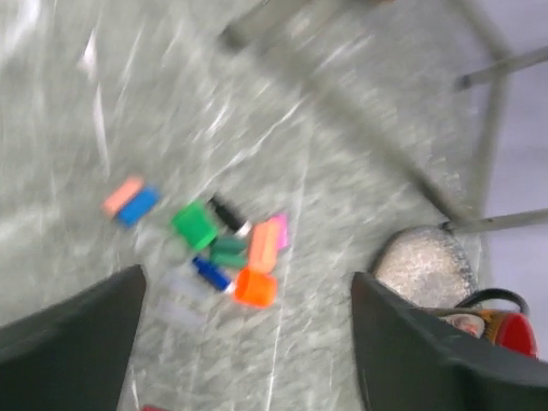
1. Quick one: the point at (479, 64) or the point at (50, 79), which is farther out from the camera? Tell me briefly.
That's the point at (479, 64).
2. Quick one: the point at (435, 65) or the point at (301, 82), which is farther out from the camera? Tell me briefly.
That's the point at (435, 65).
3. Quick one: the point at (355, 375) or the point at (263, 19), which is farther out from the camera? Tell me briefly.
That's the point at (355, 375).
